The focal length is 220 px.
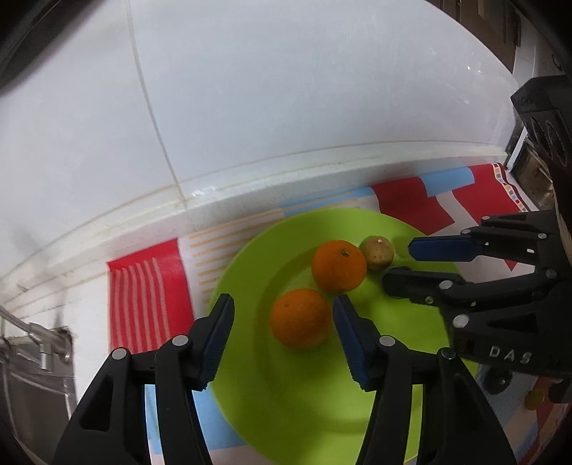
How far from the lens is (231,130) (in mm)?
148

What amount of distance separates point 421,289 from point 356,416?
0.308 feet

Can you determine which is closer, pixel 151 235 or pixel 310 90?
pixel 310 90

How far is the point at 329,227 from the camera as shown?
0.188 meters

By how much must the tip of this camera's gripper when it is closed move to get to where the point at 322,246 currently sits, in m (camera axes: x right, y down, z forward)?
(0.028, -0.032, 0.027)

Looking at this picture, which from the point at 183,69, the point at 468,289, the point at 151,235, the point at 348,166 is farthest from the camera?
the point at 348,166

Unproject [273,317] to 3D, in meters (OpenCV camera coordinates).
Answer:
(-0.006, 0.046, 0.128)

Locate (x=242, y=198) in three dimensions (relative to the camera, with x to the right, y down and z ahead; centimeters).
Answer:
(-3.5, -3.8, 18.7)

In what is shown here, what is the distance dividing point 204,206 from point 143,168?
0.063 m

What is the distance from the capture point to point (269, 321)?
0.148 meters

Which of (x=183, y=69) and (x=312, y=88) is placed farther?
(x=312, y=88)

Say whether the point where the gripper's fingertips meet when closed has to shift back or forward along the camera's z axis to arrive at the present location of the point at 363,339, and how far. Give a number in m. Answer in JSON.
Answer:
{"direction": "back", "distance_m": 0.052}

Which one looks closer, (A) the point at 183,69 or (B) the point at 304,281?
(A) the point at 183,69

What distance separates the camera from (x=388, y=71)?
13.7cm

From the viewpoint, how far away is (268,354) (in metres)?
0.134

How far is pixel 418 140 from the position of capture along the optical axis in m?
0.215

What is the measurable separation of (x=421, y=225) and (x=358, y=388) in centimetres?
17.7

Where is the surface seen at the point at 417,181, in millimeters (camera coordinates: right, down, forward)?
(168, -77, 232)

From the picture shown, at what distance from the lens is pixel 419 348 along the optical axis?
13.0cm

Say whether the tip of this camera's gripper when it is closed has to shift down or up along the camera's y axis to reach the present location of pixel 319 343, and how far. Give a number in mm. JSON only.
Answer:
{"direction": "down", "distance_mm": 29}

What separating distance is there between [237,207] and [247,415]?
163 mm

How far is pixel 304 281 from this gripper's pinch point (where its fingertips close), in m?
0.040

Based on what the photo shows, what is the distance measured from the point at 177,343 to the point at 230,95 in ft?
0.502

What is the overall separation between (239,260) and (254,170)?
0.079m

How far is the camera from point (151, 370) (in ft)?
0.207

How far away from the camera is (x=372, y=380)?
6.4cm

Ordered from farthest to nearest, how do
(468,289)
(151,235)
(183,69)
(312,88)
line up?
(151,235), (312,88), (183,69), (468,289)
